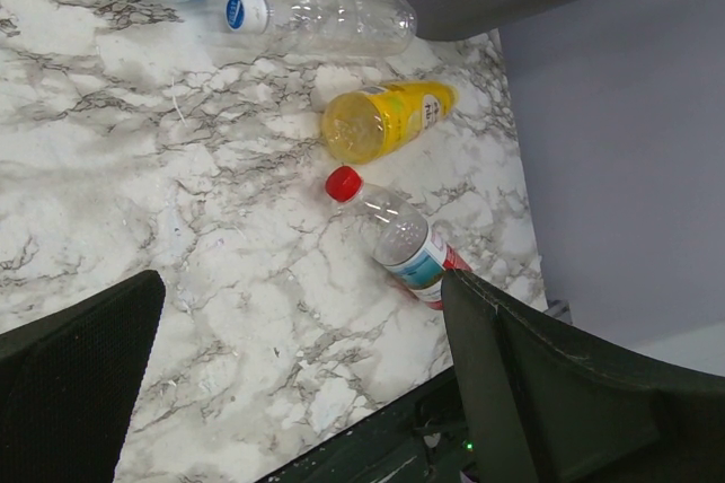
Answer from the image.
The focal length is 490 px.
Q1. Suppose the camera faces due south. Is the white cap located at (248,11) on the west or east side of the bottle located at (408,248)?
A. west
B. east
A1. B

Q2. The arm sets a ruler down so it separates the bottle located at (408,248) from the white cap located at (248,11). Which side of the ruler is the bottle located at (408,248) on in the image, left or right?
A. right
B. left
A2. A

